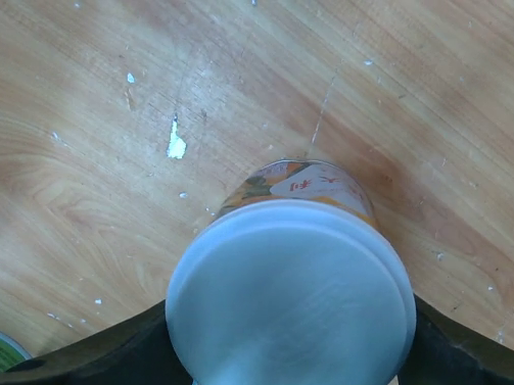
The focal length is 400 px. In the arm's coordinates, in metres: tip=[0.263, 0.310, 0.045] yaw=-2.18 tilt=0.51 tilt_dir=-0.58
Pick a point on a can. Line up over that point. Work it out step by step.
Can: at (6, 352)
Where the gripper would land: (296, 294)
Error right in the picture ≈ -0.143 m
Error up in the picture ≈ -0.047 m
Picture right, in the arm's axes = (cos(yaw), sin(yaw)) = (cos(-2.18), sin(-2.18)) = (-0.572, -0.820)
Picture up, in the arm's axes = (-sin(yaw), cos(yaw)) = (0.820, -0.572)
Move = error right × picture right + error up × picture up = -0.143 × (-0.572, -0.820) + (-0.047) × (0.820, -0.572) = (0.043, 0.144) m
New position = tip + move = (0.263, 0.310) + (0.043, 0.144) = (0.306, 0.454) m
Distance to move = √(0.043² + 0.144²) = 0.150 m
Lined up before the move (within 0.02 m)? 0.150 ≥ 0.02, so no
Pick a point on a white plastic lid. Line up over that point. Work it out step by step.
White plastic lid: at (290, 311)
Where the gripper would land: (296, 294)
Error right in the picture ≈ 0.001 m
Error up in the picture ≈ 0.019 m, ignoring height (the point only appears below the landing spot because of the viewpoint)
Picture right, in the arm's axes = (cos(yaw), sin(yaw)) = (cos(-2.18), sin(-2.18)) = (-0.572, -0.820)
Picture up, in the arm's axes = (-sin(yaw), cos(yaw)) = (0.820, -0.572)
Move = error right × picture right + error up × picture up = 0.001 × (-0.572, -0.820) + 0.019 × (0.820, -0.572) = (0.015, -0.012) m
New position = tip + move = (0.263, 0.310) + (0.015, -0.012) = (0.278, 0.298) m
Distance to move = √(0.015² + (-0.012)²) = 0.019 m
Lined up before the move (within 0.02 m)? 0.019 < 0.02, so yes
